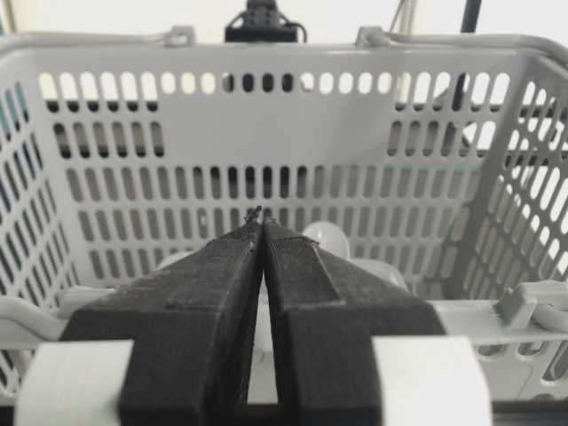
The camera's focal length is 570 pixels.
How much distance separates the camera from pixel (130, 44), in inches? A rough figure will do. Pixel (130, 44) is at a depth of 14 inches.
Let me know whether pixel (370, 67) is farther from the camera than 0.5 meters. no
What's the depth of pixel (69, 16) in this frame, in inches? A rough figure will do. Pixel (69, 16) sits 37 inches from the camera.
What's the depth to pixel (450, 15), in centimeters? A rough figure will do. Looking through the camera, pixel (450, 15) is about 97 centimeters away.
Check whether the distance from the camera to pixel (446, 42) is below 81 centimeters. yes
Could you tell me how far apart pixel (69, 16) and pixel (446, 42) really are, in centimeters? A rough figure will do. The distance from pixel (69, 16) to pixel (446, 42) is 76 centimeters.
